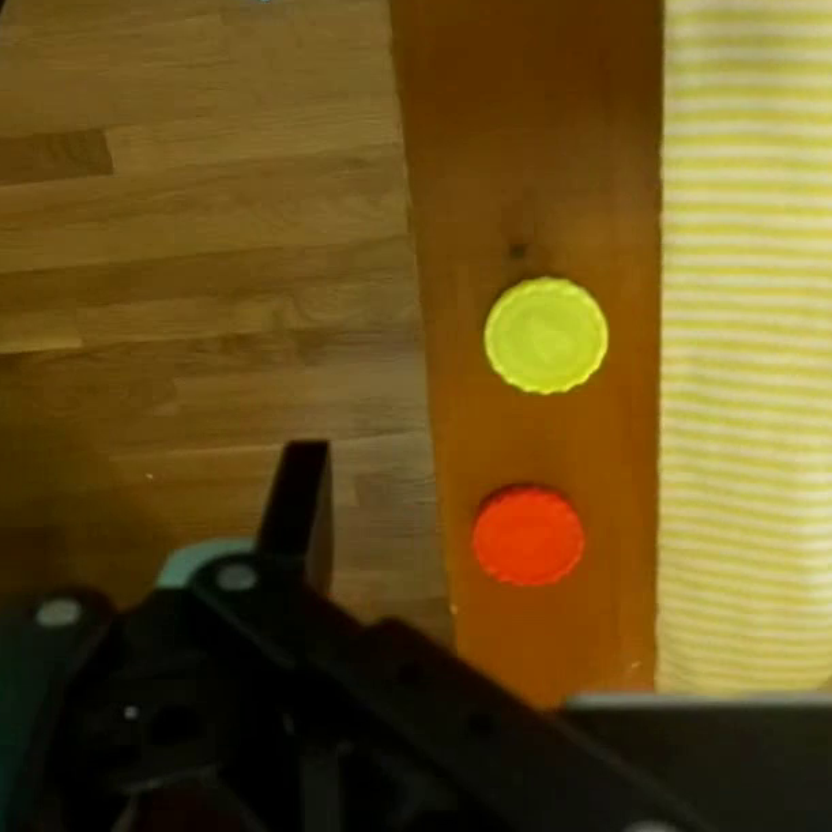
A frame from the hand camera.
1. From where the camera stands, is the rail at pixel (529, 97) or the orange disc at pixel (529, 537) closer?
The rail
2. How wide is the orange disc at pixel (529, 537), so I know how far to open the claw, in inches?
Approx. 1.3 in
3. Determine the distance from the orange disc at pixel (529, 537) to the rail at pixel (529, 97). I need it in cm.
Approx. 12.7 cm
